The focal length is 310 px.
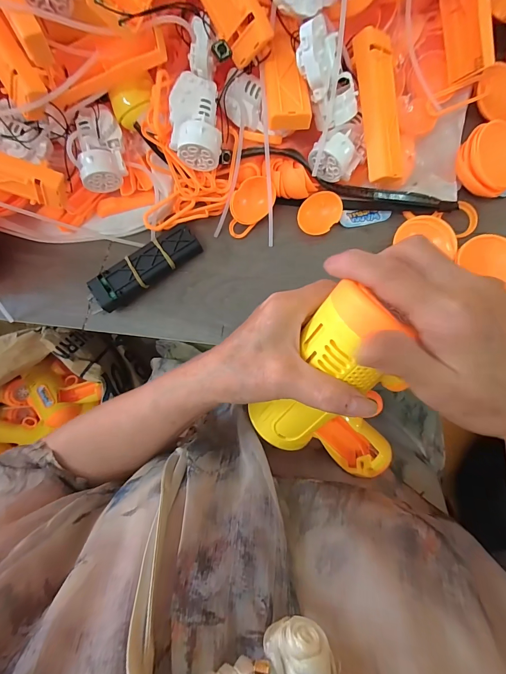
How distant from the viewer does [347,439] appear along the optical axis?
0.275 m

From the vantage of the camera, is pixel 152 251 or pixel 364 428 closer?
pixel 364 428

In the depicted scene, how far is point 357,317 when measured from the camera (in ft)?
0.550

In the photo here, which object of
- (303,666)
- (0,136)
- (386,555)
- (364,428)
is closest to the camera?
(303,666)

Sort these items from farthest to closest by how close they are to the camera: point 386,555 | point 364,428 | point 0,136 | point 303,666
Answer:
1. point 0,136
2. point 364,428
3. point 386,555
4. point 303,666

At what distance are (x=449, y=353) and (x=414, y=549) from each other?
12.1 cm

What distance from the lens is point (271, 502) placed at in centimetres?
18.7

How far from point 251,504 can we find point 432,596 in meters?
0.102

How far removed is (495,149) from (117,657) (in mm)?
406

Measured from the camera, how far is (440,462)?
42.2 cm

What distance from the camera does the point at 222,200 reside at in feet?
0.979

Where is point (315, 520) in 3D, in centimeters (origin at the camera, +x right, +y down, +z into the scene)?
(3.8, 11.1, 18.9)

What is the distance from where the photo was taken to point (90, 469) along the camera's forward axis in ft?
0.810

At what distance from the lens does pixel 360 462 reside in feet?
0.842

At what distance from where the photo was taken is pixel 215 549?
165 millimetres

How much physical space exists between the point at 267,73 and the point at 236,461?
0.301 meters

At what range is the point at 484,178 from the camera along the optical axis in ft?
0.878

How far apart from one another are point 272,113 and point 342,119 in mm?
62

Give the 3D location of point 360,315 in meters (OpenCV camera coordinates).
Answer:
(0.057, -0.011, 0.167)

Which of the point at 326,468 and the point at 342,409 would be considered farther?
the point at 326,468

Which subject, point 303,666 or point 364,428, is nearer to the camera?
point 303,666

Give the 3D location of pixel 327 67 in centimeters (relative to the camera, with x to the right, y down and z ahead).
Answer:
(5.5, -20.1, 23.3)

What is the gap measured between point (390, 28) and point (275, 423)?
1.132 ft
